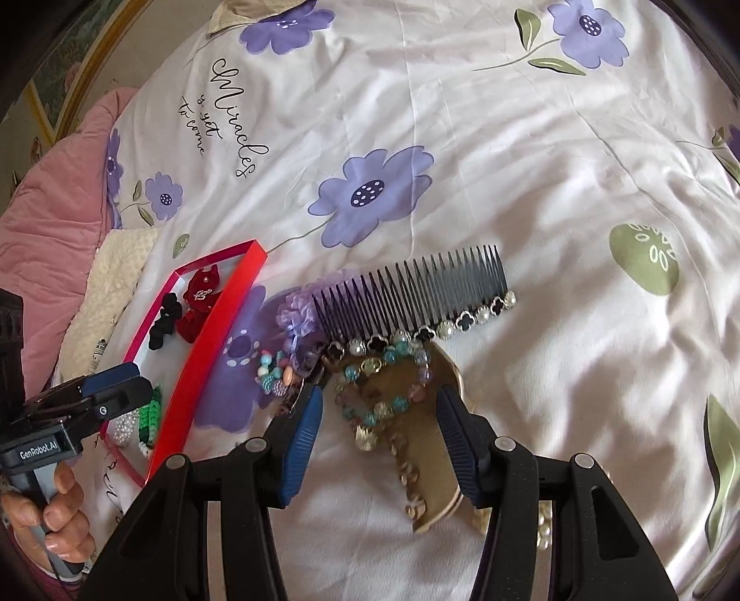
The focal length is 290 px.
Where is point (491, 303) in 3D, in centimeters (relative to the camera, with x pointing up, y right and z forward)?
(0.8, 7.1, 16.4)

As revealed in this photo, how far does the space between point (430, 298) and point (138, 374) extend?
238 mm

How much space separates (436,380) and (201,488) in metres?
0.104

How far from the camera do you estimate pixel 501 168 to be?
0.780 ft

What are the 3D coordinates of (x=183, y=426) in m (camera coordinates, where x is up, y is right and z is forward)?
(-0.094, -0.167, 0.193)

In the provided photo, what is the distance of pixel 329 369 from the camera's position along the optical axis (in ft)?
0.570

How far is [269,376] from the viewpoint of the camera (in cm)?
20.5

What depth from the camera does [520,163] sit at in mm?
231

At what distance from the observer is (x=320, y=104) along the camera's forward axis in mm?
342

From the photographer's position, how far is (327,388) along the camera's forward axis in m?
0.185

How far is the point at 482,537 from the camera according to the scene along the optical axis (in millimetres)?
93

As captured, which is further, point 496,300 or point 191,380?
point 191,380

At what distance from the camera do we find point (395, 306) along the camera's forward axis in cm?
16.5

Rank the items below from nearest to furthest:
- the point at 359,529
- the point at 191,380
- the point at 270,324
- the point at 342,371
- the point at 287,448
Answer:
the point at 287,448 → the point at 359,529 → the point at 342,371 → the point at 191,380 → the point at 270,324

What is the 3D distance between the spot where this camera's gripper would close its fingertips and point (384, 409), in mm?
8

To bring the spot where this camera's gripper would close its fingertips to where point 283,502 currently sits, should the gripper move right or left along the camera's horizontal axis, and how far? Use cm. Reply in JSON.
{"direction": "left", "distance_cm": 2.7}

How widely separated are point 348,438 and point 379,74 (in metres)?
0.455

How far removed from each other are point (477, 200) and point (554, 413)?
0.191 metres

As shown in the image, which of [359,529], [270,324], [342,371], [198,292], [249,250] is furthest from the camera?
[198,292]

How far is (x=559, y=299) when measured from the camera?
5.76 inches

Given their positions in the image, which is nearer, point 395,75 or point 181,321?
point 181,321

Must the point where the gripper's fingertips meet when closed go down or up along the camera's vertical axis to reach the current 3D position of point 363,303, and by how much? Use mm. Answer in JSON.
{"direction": "up", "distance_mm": 45}

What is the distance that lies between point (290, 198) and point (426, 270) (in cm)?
27.8

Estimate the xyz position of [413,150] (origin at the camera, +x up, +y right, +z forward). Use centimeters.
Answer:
(20.3, 4.5, 30.2)

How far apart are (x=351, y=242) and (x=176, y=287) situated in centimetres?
30.5

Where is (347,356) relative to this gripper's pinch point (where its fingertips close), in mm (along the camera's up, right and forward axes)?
(14, -18, 35)
